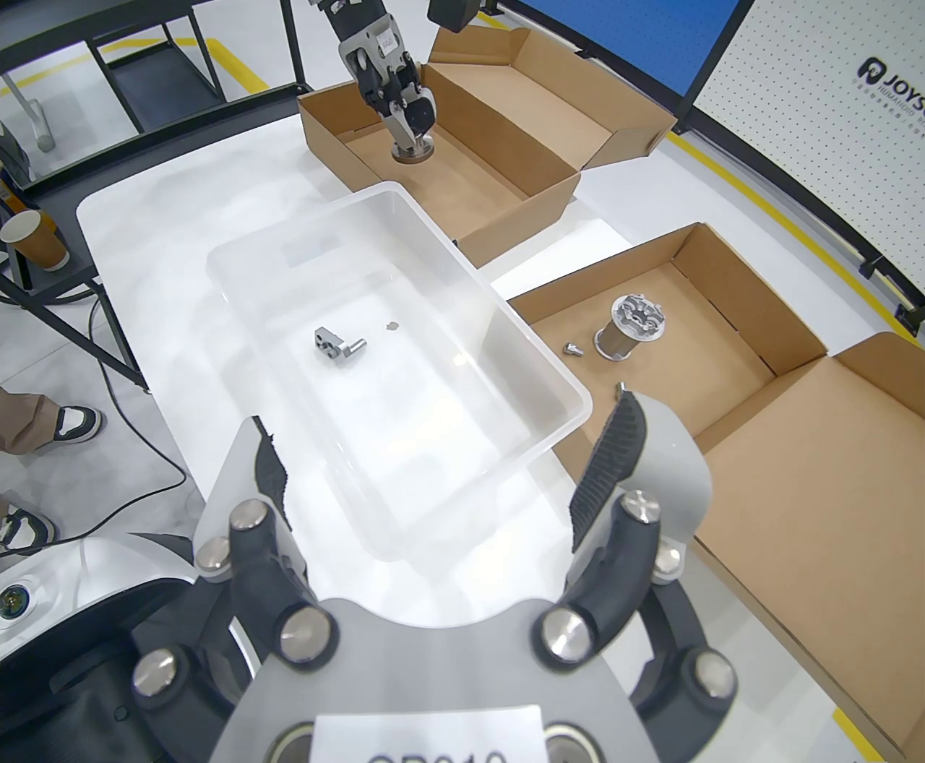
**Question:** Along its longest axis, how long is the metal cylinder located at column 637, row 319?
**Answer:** Around 0.078 metres.

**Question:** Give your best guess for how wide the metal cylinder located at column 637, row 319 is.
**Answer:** Around 0.048 metres.

